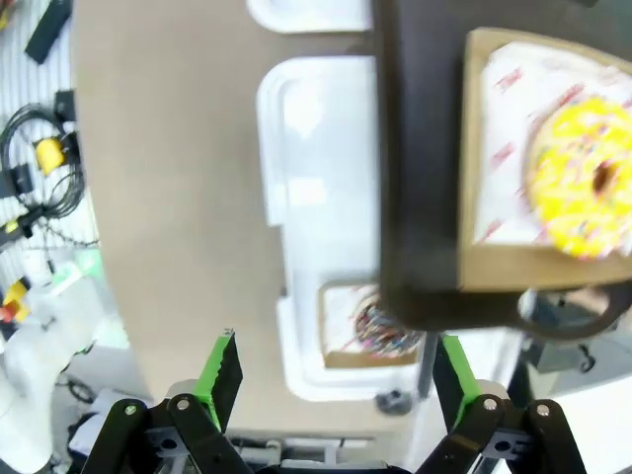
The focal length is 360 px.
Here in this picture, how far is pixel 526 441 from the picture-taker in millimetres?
79

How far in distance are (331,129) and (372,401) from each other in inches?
16.36

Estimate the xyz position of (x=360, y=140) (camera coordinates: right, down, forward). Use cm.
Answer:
(4.8, -11.4, 37.5)

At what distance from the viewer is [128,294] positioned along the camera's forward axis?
1.549 feet

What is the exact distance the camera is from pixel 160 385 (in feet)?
1.784

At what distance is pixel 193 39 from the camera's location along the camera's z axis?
339 mm

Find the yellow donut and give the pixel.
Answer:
(584,182)

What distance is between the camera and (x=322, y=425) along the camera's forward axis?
1.852 ft

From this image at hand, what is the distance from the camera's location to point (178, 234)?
0.433 m

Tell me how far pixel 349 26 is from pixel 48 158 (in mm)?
547

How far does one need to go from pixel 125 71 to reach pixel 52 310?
43.2cm

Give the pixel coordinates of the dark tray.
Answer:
[421,149]

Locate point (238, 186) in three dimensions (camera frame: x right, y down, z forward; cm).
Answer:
(-9.1, -7.0, 40.6)

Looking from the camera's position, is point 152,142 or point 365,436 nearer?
point 152,142

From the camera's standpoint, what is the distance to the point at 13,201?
55.8 cm

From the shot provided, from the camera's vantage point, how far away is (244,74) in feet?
1.168

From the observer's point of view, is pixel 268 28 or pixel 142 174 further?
pixel 142 174

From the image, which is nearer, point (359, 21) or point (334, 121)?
point (359, 21)

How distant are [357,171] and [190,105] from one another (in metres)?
0.207
